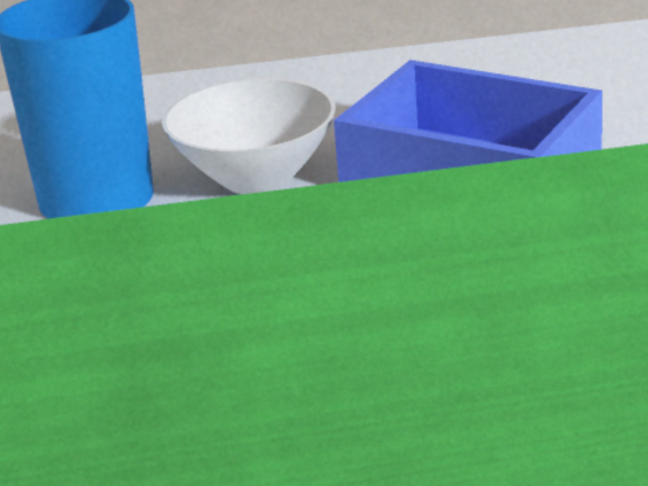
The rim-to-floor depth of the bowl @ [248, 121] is 39 mm.
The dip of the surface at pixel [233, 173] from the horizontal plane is 54 degrees.
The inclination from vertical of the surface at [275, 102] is 31 degrees.
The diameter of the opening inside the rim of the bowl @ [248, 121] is 100 mm.
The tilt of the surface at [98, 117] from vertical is 2 degrees.
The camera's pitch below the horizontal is 30 degrees.
